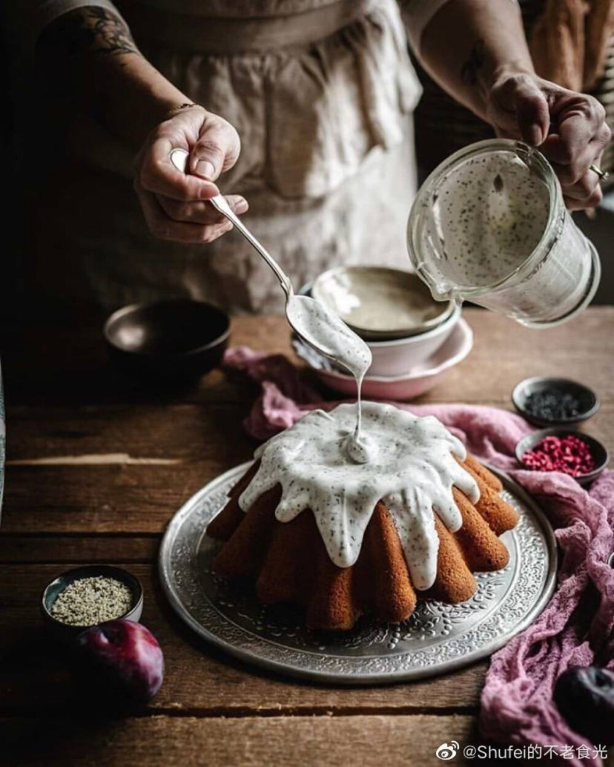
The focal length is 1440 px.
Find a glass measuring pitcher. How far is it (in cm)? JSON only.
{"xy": [502, 236], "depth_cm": 114.9}
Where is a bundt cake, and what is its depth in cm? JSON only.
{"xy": [363, 517], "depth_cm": 102.7}
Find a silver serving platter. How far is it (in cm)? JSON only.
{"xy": [367, 640], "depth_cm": 102.4}
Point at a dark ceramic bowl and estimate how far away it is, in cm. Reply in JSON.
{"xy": [169, 338], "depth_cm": 139.6}
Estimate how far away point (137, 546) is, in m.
1.136
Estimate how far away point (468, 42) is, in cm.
128.9
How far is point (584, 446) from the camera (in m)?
1.212
